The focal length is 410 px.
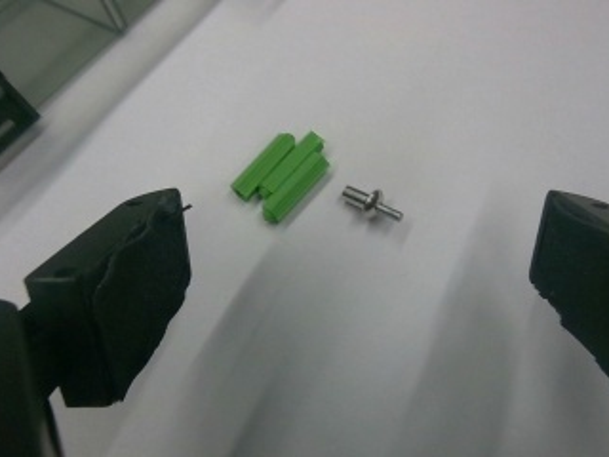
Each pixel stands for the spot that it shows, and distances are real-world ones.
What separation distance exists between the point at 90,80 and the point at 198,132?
0.05 meters

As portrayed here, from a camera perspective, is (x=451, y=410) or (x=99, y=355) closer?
(x=99, y=355)

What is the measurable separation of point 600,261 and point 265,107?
0.11m

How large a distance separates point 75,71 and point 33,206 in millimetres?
54

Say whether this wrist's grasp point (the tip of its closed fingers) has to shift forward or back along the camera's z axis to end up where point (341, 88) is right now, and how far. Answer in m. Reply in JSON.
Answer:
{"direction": "forward", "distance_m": 0.036}

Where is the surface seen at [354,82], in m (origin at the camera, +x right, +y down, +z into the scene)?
(0.018, -0.051, 0.144)

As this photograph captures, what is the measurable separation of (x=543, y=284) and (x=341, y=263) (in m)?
0.05

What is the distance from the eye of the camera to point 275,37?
0.16 meters

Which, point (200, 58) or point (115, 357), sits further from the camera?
point (200, 58)

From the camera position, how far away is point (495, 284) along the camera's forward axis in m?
0.11

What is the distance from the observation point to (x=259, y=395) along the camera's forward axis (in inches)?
4.04

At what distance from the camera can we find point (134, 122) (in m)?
0.14

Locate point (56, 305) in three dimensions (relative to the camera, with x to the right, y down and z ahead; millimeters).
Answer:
(-36, 11, 63)

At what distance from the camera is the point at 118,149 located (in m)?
0.14

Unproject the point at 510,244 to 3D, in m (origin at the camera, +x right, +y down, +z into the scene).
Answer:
(0.059, 0.005, 0.114)

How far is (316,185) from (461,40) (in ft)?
0.27

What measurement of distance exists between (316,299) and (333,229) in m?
0.02

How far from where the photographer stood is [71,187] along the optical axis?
134mm

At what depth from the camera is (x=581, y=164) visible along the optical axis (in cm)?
12.3

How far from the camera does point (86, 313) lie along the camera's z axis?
6.3cm

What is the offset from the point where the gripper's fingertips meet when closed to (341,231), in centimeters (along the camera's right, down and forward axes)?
(-0.1, 0.5, 1.3)

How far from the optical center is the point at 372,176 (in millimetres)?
127

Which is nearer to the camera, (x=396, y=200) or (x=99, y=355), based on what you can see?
(x=99, y=355)

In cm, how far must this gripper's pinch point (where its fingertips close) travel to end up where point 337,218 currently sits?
1.5

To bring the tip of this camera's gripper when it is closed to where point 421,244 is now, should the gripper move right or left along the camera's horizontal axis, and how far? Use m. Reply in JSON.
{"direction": "right", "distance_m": 0.021}

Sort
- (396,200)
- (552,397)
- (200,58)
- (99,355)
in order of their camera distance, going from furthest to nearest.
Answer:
(200,58), (396,200), (552,397), (99,355)

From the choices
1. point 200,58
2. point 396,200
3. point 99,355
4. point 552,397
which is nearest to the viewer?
point 99,355
